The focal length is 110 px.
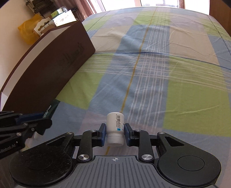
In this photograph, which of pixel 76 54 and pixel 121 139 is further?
pixel 76 54

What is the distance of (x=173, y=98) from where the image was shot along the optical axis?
0.569 ft

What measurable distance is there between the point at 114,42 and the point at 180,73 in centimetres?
22.0

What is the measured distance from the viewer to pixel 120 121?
13.5 centimetres

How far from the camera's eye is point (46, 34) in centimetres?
32.9

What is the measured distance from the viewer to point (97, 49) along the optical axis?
314 millimetres

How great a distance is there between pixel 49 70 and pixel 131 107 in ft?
0.681

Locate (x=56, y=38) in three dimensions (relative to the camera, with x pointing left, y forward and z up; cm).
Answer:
(13.7, 19.5, 14.3)

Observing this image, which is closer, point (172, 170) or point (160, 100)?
point (172, 170)

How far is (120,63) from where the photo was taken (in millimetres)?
253

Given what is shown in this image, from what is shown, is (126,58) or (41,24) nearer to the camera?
(126,58)

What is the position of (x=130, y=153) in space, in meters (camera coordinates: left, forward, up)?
(-0.023, 0.154, -0.084)

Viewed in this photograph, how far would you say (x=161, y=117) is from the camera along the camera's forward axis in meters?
0.166

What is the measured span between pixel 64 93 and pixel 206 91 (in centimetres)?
33.2

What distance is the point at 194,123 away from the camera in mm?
141

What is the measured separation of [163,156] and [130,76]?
0.188 m

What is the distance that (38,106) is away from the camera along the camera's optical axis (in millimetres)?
227

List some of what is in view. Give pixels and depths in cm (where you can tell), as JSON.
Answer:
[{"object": "box", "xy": [54, 69], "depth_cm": 23.1}, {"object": "checked bedspread", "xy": [166, 69], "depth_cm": 20.6}, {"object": "yellow bag", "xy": [29, 33]}, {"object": "small white bottle", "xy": [115, 128], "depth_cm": 12.6}]
